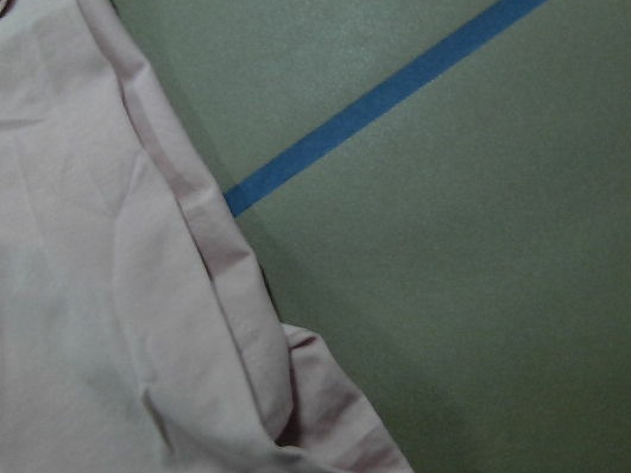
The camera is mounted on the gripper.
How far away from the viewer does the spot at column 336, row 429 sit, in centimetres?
16.6 centimetres
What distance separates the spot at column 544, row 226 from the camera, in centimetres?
16.5 centimetres
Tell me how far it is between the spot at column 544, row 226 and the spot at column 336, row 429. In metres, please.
0.088 metres
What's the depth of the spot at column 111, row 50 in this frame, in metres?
0.221 metres
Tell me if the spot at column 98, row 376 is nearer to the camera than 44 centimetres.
Yep
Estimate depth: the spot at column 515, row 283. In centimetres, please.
16.4 centimetres
